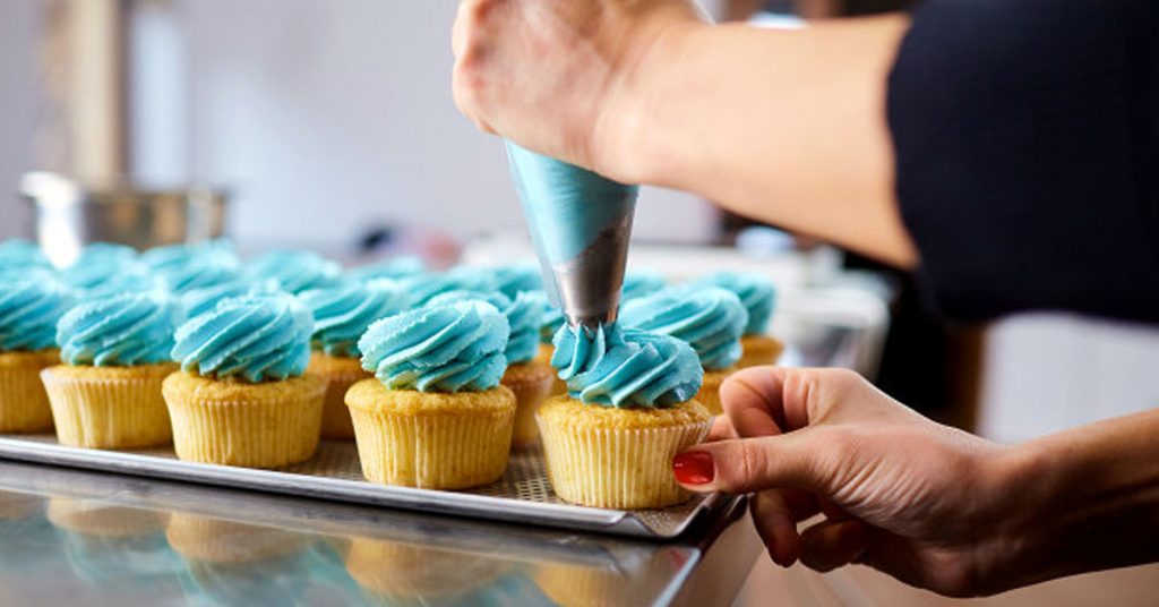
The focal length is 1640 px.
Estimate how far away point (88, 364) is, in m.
0.81
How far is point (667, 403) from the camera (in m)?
0.73
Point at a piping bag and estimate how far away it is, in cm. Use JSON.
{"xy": [575, 232], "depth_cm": 66.4}
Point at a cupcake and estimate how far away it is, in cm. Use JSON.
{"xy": [435, 399], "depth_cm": 75.5}
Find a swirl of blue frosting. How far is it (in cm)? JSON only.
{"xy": [438, 348], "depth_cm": 74.0}
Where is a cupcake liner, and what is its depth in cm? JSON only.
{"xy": [431, 435], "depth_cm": 74.2}
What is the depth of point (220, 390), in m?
0.77
